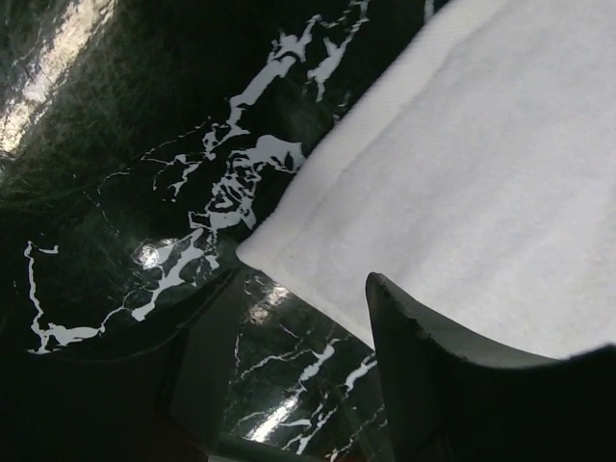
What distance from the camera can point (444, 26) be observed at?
0.498 feet

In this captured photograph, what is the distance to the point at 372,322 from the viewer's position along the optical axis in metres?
0.14

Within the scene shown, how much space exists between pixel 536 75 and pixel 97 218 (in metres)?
0.20

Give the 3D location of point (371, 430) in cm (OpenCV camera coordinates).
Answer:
(4.5, 14.4, 27.4)

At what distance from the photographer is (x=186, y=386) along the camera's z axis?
82mm

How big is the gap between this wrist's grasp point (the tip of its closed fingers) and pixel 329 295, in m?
0.05

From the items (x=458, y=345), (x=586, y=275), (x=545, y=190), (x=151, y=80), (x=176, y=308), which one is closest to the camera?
(x=458, y=345)

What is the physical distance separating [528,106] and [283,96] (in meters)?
0.12

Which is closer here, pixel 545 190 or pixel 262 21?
pixel 262 21

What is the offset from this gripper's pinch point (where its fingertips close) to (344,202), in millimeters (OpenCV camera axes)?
(18, -34, 27)

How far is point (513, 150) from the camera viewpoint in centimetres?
19.3

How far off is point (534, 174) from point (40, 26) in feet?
0.75

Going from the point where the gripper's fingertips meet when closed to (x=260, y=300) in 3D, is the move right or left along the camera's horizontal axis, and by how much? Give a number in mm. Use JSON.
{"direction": "left", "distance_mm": 23}

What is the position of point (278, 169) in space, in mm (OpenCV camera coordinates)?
(-13, -27, 159)

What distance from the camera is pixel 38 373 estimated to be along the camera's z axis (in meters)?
0.04

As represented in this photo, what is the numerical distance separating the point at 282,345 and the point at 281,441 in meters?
0.09

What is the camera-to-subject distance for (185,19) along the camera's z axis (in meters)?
0.12

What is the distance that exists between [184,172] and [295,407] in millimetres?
165

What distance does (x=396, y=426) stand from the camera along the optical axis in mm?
104

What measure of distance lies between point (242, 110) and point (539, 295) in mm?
237

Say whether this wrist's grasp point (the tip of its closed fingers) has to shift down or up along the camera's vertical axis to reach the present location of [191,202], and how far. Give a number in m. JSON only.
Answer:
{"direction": "up", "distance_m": 0.032}

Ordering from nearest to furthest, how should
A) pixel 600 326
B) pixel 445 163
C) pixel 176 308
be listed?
pixel 176 308 → pixel 445 163 → pixel 600 326

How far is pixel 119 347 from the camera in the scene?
0.237ft

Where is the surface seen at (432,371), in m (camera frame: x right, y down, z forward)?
(0.025, 0.028, 0.076)

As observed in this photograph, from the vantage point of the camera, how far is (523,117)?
185 mm

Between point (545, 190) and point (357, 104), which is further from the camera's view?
point (545, 190)

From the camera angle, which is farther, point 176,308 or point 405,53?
point 405,53
